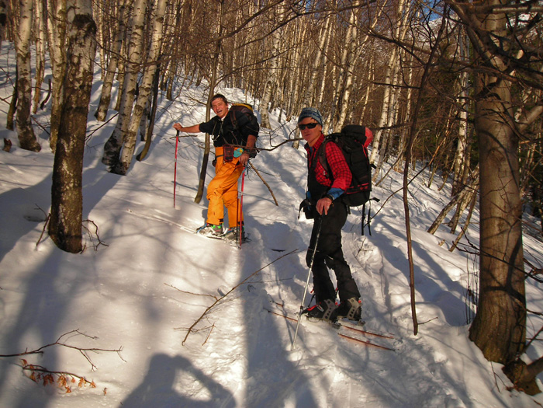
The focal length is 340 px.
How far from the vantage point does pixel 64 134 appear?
11.0 ft

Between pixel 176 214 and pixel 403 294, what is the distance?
12.4 ft

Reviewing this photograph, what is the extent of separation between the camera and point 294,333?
130 inches

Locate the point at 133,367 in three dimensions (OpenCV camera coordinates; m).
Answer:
(-0.99, 1.17, 2.43)

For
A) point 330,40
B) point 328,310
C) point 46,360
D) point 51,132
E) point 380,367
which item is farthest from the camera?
point 330,40

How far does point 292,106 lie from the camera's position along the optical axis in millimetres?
25094

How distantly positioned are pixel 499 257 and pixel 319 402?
2.00 meters

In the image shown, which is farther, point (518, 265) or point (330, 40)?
point (330, 40)

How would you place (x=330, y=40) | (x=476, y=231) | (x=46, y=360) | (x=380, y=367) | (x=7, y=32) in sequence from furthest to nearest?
(x=7, y=32)
(x=330, y=40)
(x=476, y=231)
(x=380, y=367)
(x=46, y=360)

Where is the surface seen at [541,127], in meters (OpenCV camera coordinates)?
(2.74, -0.77, 3.46)

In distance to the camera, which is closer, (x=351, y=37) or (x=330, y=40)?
(x=351, y=37)

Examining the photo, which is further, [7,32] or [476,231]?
[7,32]

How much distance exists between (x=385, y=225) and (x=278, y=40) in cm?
974

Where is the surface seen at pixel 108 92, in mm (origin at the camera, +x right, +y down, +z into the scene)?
(-5755, -3910, 11969)

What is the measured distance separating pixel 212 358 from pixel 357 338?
57.0 inches

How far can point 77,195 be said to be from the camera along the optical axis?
11.5 feet

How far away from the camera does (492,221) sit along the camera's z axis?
10.0 ft

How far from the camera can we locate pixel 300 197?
9484 mm

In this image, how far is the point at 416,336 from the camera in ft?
11.1

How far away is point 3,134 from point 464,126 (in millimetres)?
12335

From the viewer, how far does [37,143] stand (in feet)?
24.4

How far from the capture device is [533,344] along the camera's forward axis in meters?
3.06

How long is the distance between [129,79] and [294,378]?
7710 millimetres
